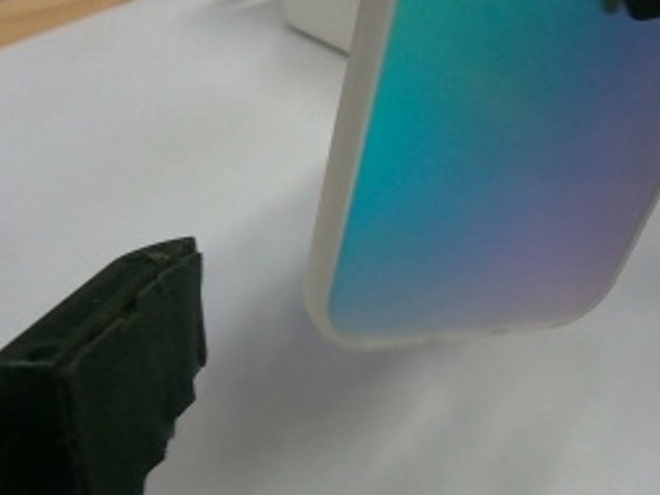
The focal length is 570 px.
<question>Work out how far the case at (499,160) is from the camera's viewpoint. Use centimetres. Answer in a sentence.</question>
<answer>The depth of the case at (499,160) is 9.7 cm.</answer>
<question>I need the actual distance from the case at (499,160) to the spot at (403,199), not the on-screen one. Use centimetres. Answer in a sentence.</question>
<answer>The 3D distance between the case at (499,160) and the spot at (403,199) comes to 1.9 cm.</answer>
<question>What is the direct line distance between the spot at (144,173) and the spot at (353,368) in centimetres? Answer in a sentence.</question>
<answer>In the real scene, the spot at (144,173) and the spot at (353,368) are separated by 15.0 cm, point to point.</answer>
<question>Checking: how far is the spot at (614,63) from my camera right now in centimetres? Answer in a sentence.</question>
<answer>From the viewpoint of this photo, the spot at (614,63) is 9.1 cm away.</answer>
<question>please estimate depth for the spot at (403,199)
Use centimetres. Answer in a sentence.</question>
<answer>The camera is separated from the spot at (403,199) by 9.7 cm.</answer>
